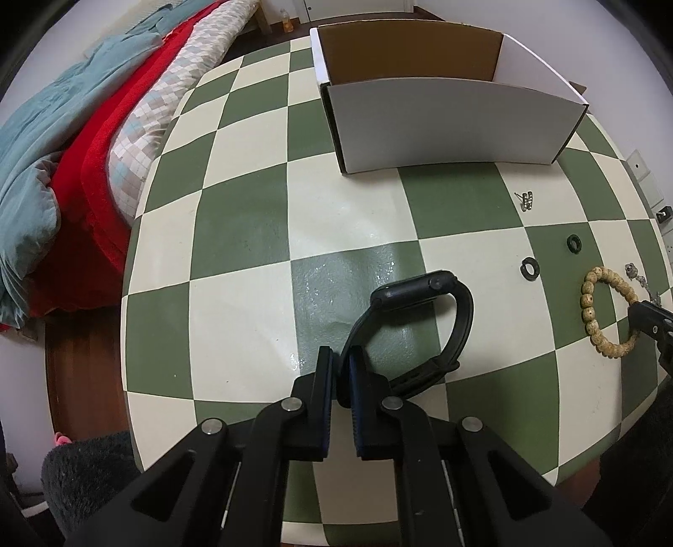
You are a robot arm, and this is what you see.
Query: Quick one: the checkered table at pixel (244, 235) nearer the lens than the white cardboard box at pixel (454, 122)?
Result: No
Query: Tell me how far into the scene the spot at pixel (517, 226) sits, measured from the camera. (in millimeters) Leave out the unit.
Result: 135
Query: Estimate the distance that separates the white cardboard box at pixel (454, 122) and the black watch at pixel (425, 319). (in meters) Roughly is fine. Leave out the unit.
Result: 0.12
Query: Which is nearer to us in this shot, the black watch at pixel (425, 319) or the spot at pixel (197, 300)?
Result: black watch at pixel (425, 319)
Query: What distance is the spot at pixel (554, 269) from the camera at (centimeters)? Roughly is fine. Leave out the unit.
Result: 12
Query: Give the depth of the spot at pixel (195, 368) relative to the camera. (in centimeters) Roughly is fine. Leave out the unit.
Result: 14
